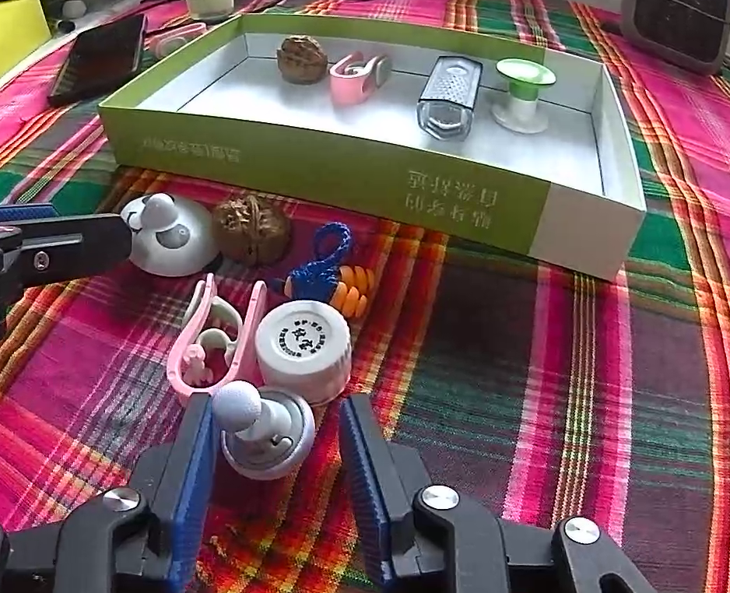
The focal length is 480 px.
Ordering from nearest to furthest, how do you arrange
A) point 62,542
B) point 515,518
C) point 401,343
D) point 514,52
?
1. point 62,542
2. point 515,518
3. point 401,343
4. point 514,52

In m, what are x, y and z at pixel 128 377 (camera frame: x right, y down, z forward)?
(-0.076, 0.027, 0.141)

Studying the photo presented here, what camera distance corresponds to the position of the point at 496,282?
17.0 centimetres

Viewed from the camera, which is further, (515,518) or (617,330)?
(617,330)

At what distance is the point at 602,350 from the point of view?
0.152 meters

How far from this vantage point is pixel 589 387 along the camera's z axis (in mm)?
143

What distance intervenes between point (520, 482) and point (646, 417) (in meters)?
0.052

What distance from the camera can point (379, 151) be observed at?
165 millimetres

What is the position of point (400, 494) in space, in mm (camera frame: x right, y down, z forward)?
(8, 36, 82)

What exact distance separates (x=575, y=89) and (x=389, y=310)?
195mm

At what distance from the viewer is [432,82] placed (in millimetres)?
225

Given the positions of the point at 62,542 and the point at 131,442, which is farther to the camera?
the point at 131,442

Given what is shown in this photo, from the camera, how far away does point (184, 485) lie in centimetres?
7.8

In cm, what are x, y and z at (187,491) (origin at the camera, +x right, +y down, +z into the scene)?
(-3.1, 3.6, 7.7)

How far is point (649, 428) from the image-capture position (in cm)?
13.2

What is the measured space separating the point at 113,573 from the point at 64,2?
2.376ft

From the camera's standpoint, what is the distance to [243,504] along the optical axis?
0.383 ft

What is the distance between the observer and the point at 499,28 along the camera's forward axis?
14.19 inches

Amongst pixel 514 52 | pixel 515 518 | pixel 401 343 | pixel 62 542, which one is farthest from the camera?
pixel 514 52

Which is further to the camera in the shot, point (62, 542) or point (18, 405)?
point (18, 405)

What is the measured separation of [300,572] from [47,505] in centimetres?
7.8

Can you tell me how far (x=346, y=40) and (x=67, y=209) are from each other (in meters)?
0.197
